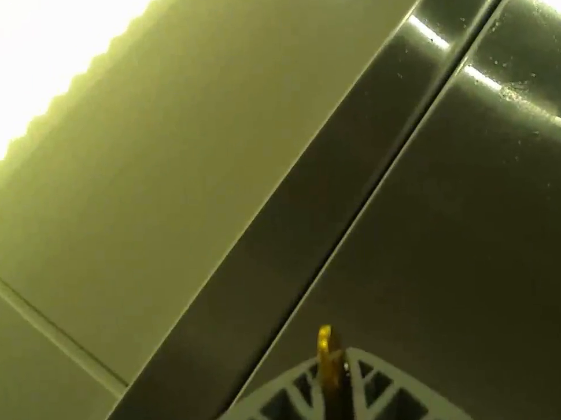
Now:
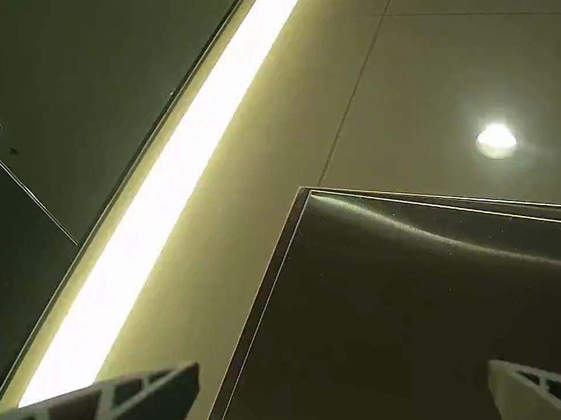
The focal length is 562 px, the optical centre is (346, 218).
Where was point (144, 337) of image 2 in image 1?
[195, 3]
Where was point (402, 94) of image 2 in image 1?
out of view
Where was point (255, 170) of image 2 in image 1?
out of view
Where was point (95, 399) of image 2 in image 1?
on the gripper
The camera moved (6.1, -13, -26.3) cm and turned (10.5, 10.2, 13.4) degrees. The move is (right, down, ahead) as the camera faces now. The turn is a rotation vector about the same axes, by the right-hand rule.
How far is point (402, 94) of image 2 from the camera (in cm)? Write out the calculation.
In image 1: out of view, so can't triangulate
Depth by eye: about 60.4 cm
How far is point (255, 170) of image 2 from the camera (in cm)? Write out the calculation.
In image 1: out of view, so can't triangulate
Depth by eye: about 58.2 cm
